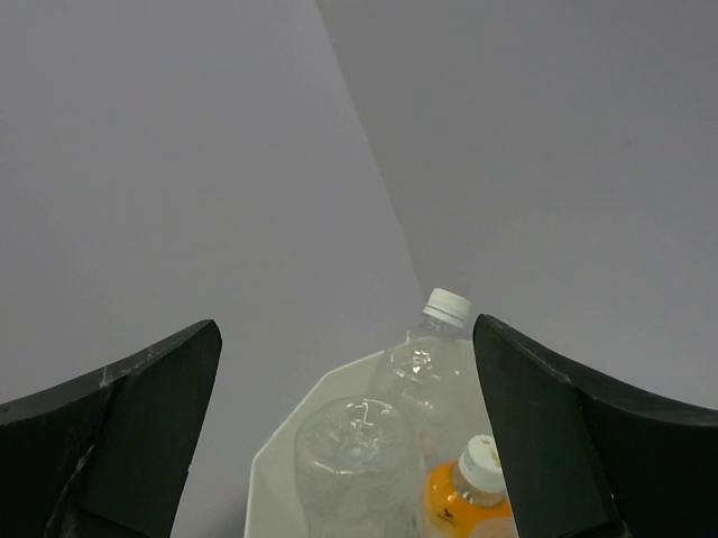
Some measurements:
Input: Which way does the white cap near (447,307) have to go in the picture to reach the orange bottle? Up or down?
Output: down
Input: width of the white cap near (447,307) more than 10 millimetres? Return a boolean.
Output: true
